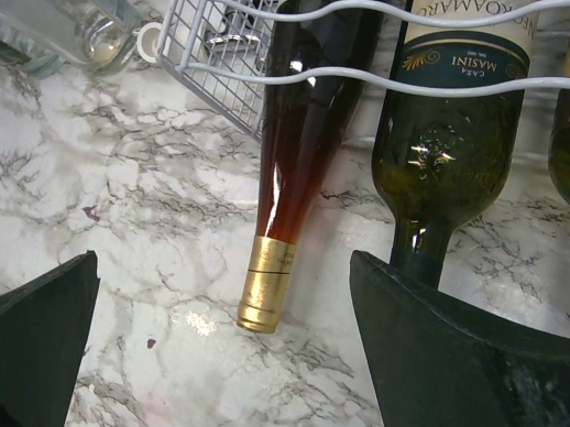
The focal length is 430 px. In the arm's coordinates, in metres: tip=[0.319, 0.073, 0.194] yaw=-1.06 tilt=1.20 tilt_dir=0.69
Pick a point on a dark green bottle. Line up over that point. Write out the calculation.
Dark green bottle: pixel (569, 138)
Spot straight below the gripper: (343, 298)
Offset right in the picture ≈ 0.135 m
Offset up in the picture ≈ 0.069 m
Picture right, in the arm's axes = (cos(yaw), sin(yaw)) = (cos(-1.06), sin(-1.06)) = (0.489, -0.872)
Picture up, in the arm's axes = (-sin(yaw), cos(yaw)) = (0.872, 0.489)
Move = offset right · picture right + offset up · picture up = 0.135 · (0.489, -0.872) + 0.069 · (0.872, 0.489) = (0.126, -0.084) m
Target = tip + move = (0.319, 0.073) + (0.126, -0.084) = (0.445, -0.011) m
Length of the move = √(0.126² + (-0.084)²) = 0.151 m
Lined up before moving (within 0.02 m)? 0.151 ≥ 0.02, so no
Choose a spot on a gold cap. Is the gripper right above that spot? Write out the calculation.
Gold cap: pixel (273, 255)
Spot straight below the gripper: (343, 298)
Offset right in the picture ≈ -0.032 m
Offset up in the picture ≈ 0.026 m
Picture right, in the arm's axes = (cos(yaw), sin(yaw)) = (cos(-1.06), sin(-1.06)) = (0.489, -0.872)
Picture up, in the arm's axes = (-sin(yaw), cos(yaw)) = (0.872, 0.489)
Move = offset right · picture right + offset up · picture up = -0.032 · (0.489, -0.872) + 0.026 · (0.872, 0.489) = (0.007, 0.041) m
Target = tip + move = (0.319, 0.073) + (0.007, 0.041) = (0.326, 0.114) m
Length of the move = √(0.007² + 0.041²) = 0.042 m
Lined up (within 0.02 m)? 0.042 ≥ 0.02, so no
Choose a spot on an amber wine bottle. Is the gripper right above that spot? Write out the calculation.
Amber wine bottle: pixel (307, 112)
Spot straight below the gripper: (343, 298)
Offset right in the picture ≈ 0.003 m
Offset up in the picture ≈ 0.112 m
Picture right, in the arm's axes = (cos(yaw), sin(yaw)) = (cos(-1.06), sin(-1.06)) = (0.489, -0.872)
Picture up, in the arm's axes = (-sin(yaw), cos(yaw)) = (0.872, 0.489)
Move = offset right · picture right + offset up · picture up = 0.003 · (0.489, -0.872) + 0.112 · (0.872, 0.489) = (0.099, 0.052) m
Target = tip + move = (0.319, 0.073) + (0.099, 0.052) = (0.418, 0.125) m
Length of the move = √(0.099² + 0.052²) = 0.112 m
Lined up (within 0.02 m)? 0.112 ≥ 0.02, so no
